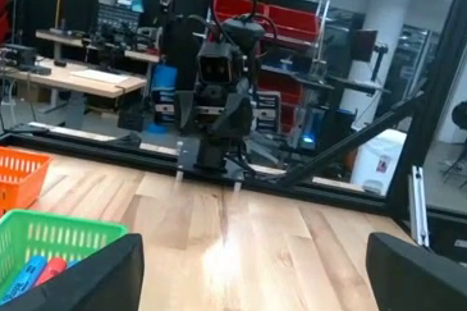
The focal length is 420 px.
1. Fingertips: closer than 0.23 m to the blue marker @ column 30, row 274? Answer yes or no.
no
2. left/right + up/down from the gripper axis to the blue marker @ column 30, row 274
left 0.184 m, down 0.149 m
